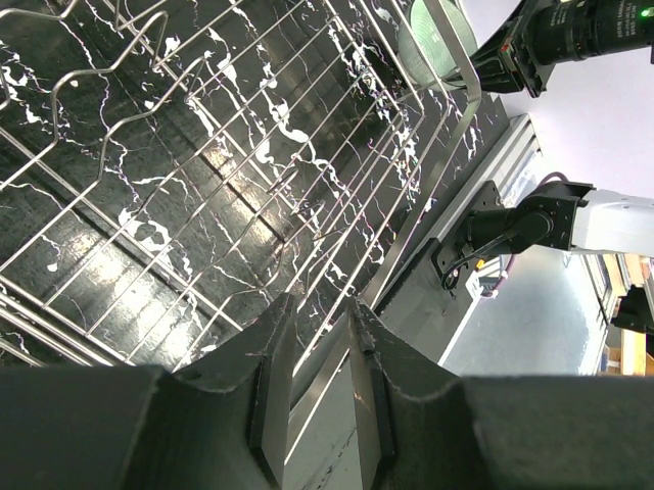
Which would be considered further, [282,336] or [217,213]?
[217,213]

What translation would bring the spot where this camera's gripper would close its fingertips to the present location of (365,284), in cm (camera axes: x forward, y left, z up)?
(28.9, -4.2, -2.0)

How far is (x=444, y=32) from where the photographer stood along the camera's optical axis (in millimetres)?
378

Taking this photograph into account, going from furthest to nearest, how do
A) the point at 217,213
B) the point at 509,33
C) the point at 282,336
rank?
the point at 509,33, the point at 217,213, the point at 282,336

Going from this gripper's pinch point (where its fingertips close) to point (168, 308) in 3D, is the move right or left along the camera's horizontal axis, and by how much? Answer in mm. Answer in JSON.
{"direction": "left", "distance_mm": 120}

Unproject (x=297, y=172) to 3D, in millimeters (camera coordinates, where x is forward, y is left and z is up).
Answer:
(387, 30, 75)

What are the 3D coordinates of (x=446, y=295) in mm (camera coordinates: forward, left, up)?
(528, -156, -62)

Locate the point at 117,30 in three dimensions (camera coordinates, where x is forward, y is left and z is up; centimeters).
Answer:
(28.7, 15.4, 16.0)

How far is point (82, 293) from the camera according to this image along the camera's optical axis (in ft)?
0.872

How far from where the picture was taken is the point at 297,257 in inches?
15.04

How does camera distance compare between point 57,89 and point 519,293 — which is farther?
point 519,293

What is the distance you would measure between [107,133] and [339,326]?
0.882 feet

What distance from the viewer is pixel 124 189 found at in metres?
0.286

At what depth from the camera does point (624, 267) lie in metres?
0.981

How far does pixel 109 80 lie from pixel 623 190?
0.828m

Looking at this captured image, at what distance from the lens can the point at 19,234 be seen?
0.246 metres

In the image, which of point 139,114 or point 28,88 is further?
point 139,114

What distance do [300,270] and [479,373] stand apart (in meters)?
0.348

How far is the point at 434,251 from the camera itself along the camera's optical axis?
0.515 m

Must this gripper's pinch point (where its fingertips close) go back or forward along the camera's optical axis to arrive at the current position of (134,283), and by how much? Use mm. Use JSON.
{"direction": "forward", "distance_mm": 138}

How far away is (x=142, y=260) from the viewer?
29.2 centimetres

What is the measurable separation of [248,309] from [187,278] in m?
0.061

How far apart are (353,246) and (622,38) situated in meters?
0.314

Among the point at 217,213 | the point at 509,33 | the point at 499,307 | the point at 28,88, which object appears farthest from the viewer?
the point at 499,307

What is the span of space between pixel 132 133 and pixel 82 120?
32mm

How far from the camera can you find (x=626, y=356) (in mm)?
2565

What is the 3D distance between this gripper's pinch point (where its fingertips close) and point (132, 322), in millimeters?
197
